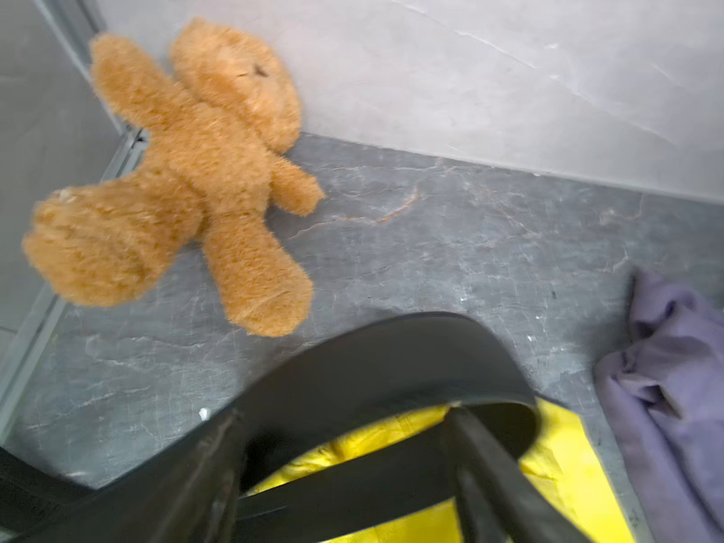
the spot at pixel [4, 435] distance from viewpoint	238 millimetres
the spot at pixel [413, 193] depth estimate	392 millimetres
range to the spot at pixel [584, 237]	408 millimetres
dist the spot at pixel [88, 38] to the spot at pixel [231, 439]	450 millimetres
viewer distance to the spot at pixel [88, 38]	307 millimetres
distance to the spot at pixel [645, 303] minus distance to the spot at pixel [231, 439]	278 millimetres
